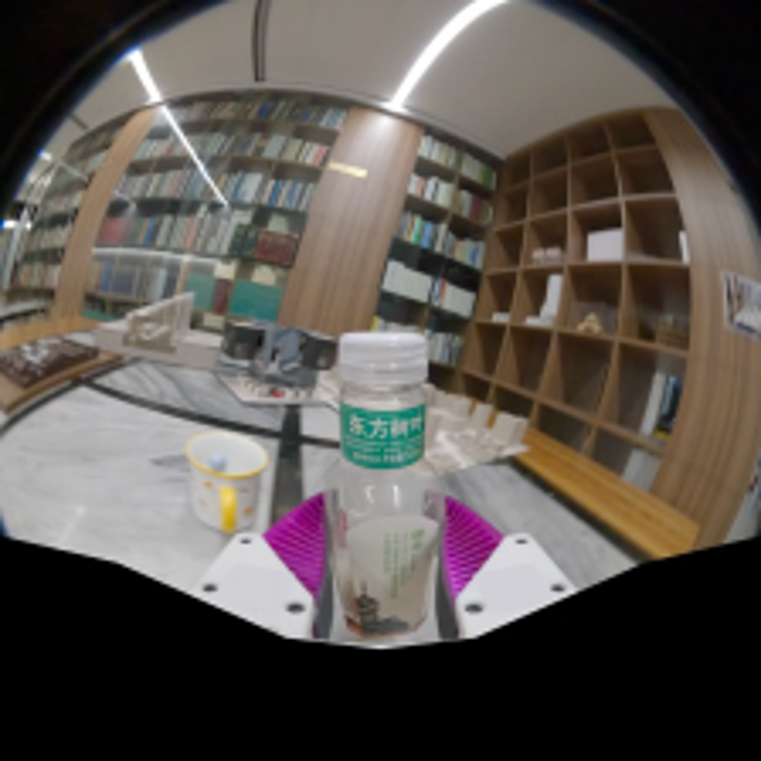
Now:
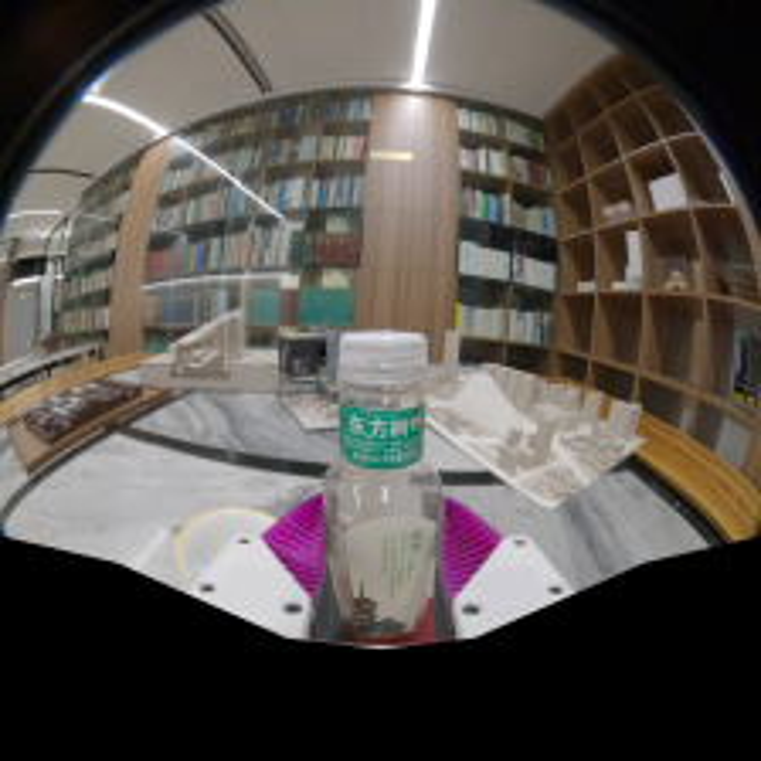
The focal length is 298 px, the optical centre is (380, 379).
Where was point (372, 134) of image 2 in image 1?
[336, 145]
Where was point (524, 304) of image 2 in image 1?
[439, 325]
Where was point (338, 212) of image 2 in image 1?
[282, 213]
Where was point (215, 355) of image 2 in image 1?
[165, 330]
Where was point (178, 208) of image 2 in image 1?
[143, 179]
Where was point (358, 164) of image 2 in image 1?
[314, 172]
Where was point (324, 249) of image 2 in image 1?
[263, 246]
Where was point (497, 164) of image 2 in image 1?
[443, 195]
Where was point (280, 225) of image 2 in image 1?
[227, 216]
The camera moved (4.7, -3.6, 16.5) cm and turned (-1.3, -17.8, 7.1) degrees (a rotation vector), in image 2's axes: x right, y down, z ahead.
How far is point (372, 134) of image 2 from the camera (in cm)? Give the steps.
Match in image 1: (336, 145)
Lens distortion: too large to triangulate
Depth by eye ≈ 188.9 cm
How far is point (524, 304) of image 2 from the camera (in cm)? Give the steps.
Match in image 1: (439, 325)
Lens distortion: too large to triangulate
Depth by eye ≈ 256.5 cm
